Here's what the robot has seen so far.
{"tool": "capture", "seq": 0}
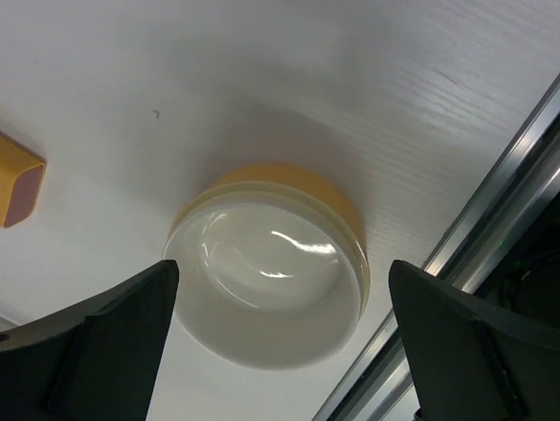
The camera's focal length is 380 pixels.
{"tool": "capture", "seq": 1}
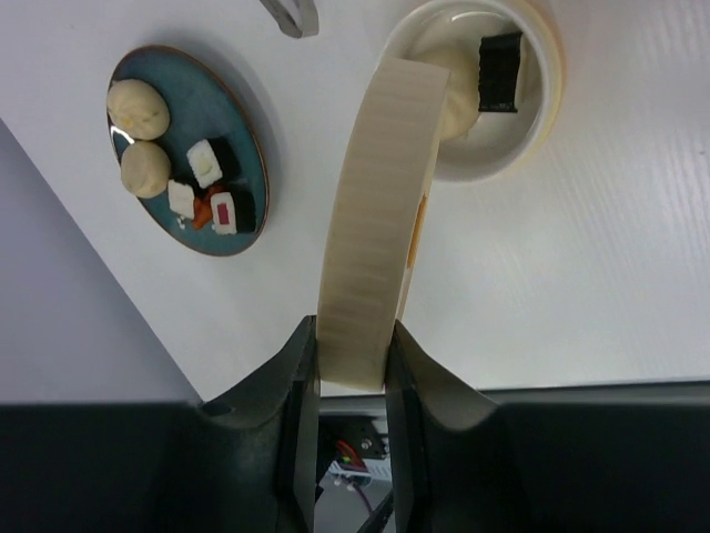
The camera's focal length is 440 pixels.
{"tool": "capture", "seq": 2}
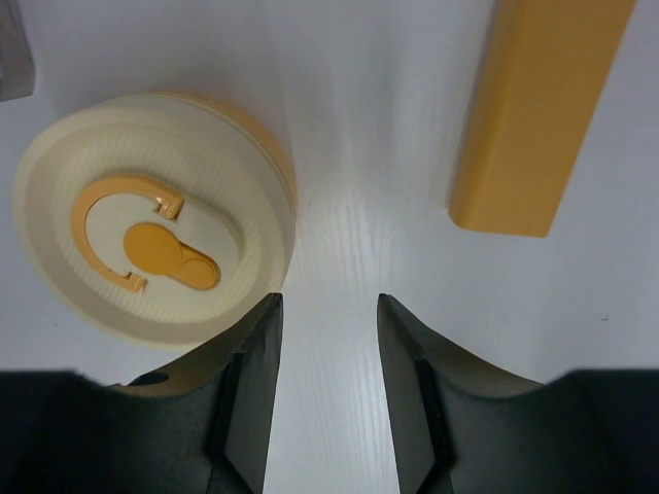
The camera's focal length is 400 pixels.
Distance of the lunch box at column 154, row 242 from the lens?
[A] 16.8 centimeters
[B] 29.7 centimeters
A
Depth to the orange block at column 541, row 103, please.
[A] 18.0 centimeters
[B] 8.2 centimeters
A
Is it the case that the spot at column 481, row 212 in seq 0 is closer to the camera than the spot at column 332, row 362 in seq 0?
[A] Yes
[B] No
A
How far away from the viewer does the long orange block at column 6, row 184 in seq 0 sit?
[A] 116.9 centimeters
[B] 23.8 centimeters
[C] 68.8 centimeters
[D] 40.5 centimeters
B
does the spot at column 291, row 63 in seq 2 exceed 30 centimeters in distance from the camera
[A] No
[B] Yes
A
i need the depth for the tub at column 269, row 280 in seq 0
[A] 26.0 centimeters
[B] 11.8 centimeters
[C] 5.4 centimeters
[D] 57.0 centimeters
A
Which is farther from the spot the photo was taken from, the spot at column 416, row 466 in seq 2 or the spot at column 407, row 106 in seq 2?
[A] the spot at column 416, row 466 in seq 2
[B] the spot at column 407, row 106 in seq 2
B
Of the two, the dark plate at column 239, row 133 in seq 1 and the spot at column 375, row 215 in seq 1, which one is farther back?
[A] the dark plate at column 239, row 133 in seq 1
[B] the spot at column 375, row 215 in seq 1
A
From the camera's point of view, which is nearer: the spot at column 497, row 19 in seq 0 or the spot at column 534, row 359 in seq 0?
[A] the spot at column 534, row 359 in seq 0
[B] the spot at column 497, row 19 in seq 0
A
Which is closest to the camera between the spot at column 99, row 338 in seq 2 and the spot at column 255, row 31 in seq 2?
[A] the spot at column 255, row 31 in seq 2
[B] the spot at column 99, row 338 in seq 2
A
